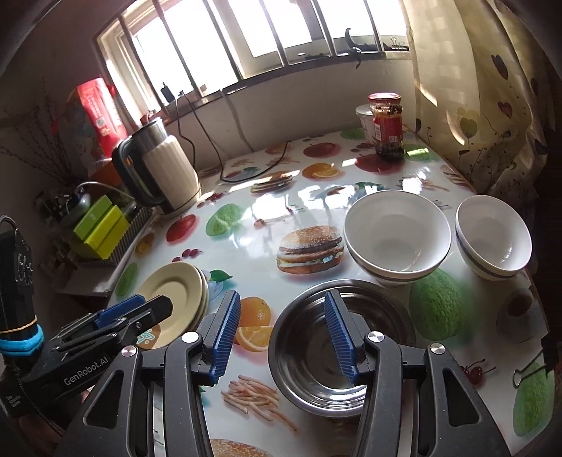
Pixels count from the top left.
What distance is point (x=341, y=183) from the camera at?
Options: 374 millimetres | 669 millimetres
374 millimetres
From this vantage point, how far off is point (x=449, y=197)?
Options: 407 millimetres | 625 millimetres | 266 millimetres
266 millimetres
What distance separates point (x=113, y=257) from point (x=449, y=197)?
Options: 2528 millimetres | 398 millimetres | 1365 millimetres | 738 millimetres
738 millimetres
I'd like the distance from the camera to point (x=113, y=257).
Options: 439 millimetres | 2118 millimetres | 964 millimetres
439 millimetres
